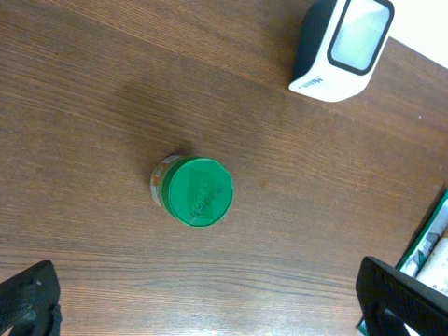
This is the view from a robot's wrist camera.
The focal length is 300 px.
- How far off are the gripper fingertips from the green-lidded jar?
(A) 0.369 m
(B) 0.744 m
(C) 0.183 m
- C
